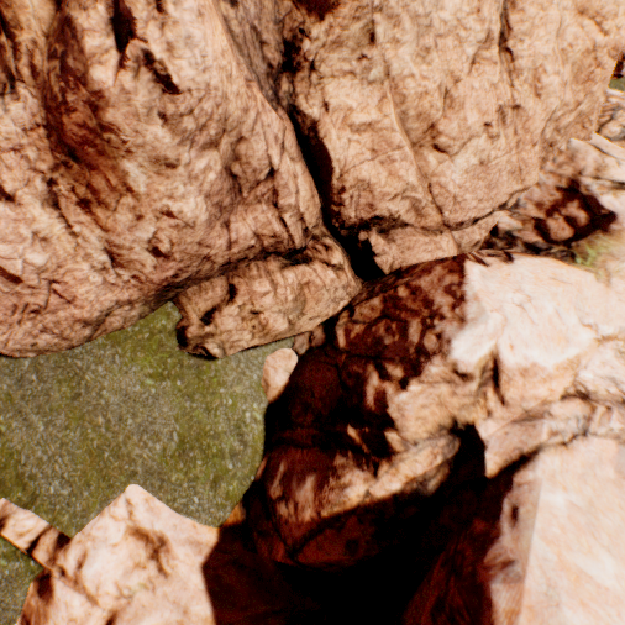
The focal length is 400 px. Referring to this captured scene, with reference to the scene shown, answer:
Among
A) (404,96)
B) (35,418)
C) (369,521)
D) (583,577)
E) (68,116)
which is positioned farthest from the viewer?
(35,418)

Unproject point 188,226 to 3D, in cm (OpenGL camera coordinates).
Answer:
(-176, 123, -560)

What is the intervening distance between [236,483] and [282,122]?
18.6 feet

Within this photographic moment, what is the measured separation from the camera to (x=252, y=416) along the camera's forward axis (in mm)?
6752

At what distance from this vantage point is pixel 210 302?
6651 millimetres

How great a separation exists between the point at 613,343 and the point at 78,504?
8.68 meters

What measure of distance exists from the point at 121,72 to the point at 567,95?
7.23m

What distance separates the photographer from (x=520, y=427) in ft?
17.3

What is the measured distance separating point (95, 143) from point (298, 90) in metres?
2.96

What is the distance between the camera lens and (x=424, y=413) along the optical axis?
526 centimetres

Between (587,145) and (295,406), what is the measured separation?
744 centimetres

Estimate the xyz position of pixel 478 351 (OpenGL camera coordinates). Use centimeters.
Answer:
(218, -50, -518)

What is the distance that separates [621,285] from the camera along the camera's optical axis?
644cm

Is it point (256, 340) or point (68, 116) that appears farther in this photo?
point (256, 340)

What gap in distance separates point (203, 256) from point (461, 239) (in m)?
4.70

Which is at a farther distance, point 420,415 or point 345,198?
point 345,198

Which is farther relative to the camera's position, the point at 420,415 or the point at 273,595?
the point at 273,595

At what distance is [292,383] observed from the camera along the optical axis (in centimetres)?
688

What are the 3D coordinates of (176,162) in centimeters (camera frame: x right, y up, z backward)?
(-174, 193, -499)

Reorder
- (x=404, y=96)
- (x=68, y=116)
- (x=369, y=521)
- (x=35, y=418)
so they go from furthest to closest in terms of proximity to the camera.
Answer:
(x=35, y=418)
(x=404, y=96)
(x=369, y=521)
(x=68, y=116)

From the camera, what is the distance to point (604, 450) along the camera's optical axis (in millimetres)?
5284

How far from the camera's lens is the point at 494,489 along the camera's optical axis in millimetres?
4725

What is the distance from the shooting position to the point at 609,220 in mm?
6514
